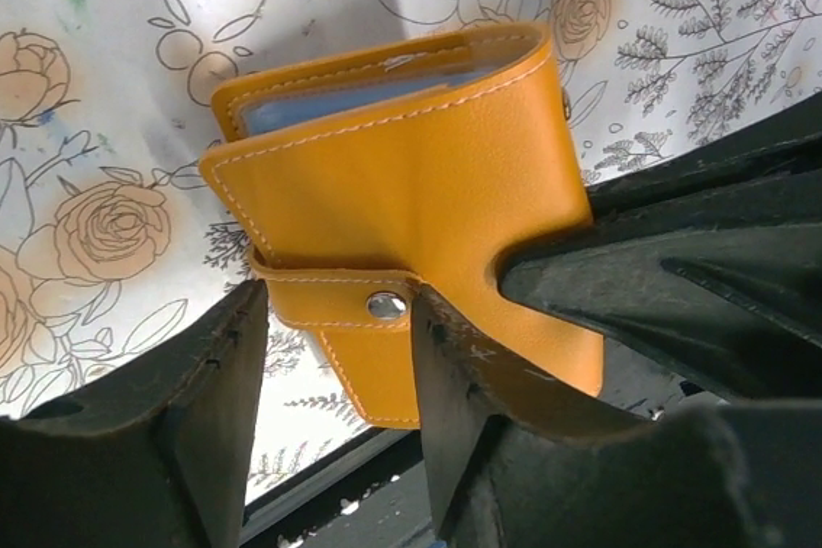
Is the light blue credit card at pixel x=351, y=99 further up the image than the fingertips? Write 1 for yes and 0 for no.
1
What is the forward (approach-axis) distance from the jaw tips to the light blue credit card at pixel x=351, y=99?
2.0 centimeters
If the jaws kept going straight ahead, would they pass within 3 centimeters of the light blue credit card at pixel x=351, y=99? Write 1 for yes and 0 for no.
0
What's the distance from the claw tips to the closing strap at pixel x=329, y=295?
0.2 centimeters
